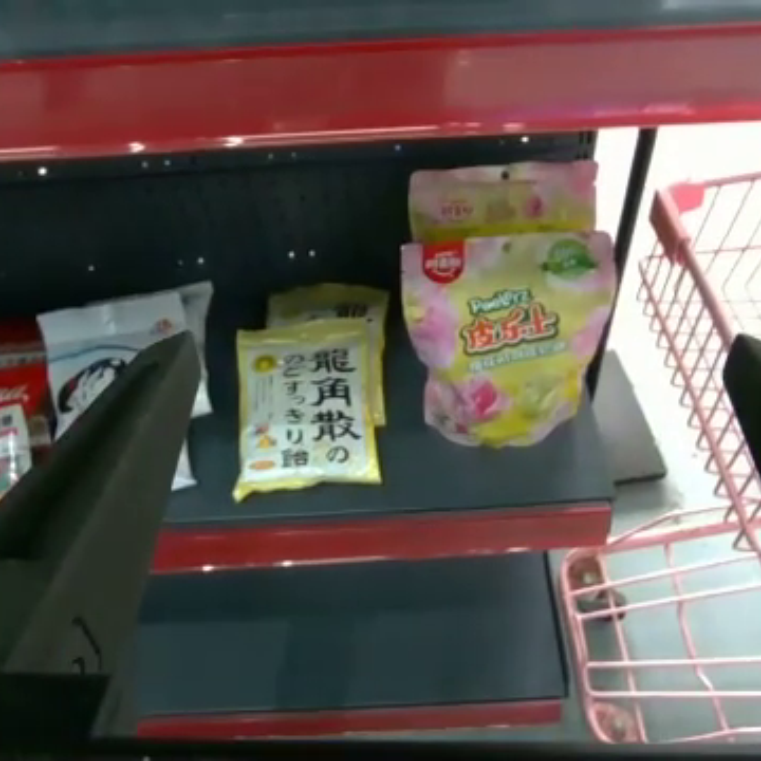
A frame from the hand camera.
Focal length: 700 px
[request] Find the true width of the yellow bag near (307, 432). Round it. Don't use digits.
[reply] twelve centimetres
